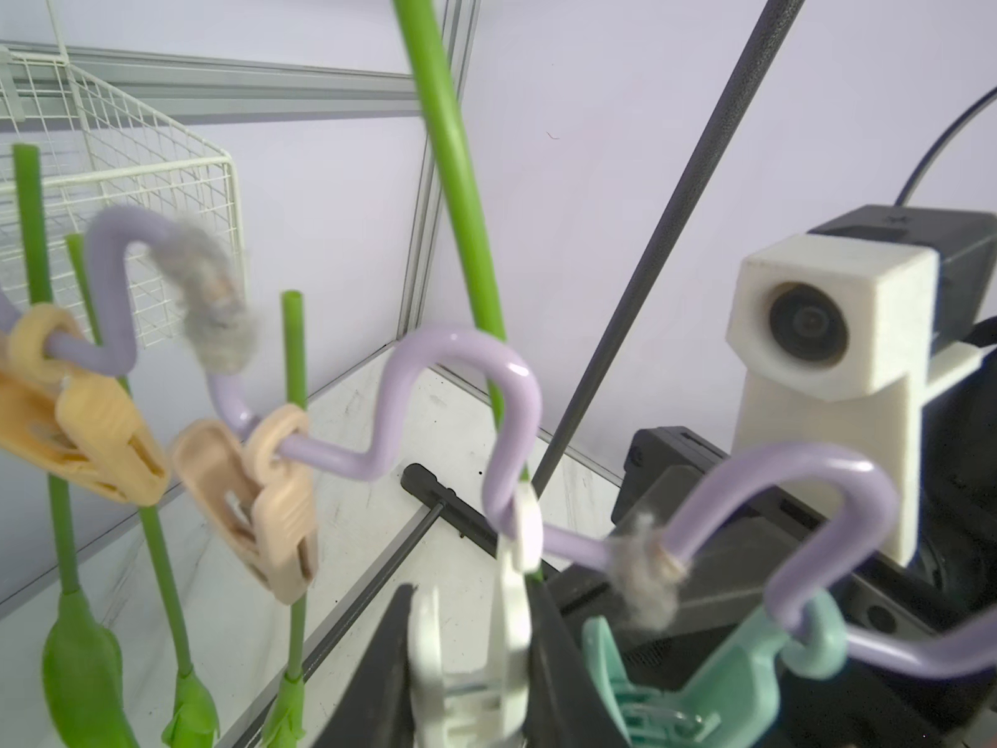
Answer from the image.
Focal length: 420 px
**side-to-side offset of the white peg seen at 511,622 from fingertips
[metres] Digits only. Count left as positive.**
-0.007

